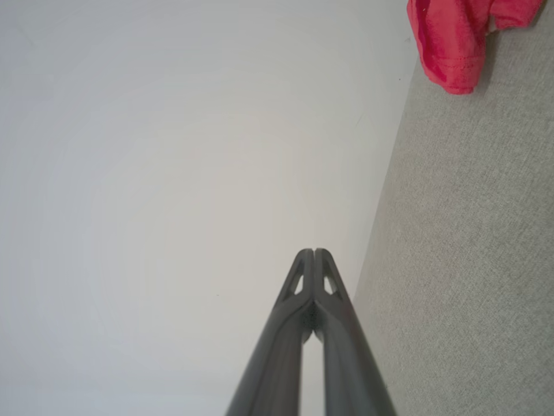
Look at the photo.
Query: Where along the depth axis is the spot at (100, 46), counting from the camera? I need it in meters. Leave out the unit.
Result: 0.515
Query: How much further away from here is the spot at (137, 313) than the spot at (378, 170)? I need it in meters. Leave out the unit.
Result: 0.105
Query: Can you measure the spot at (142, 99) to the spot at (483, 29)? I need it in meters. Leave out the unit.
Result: 0.522
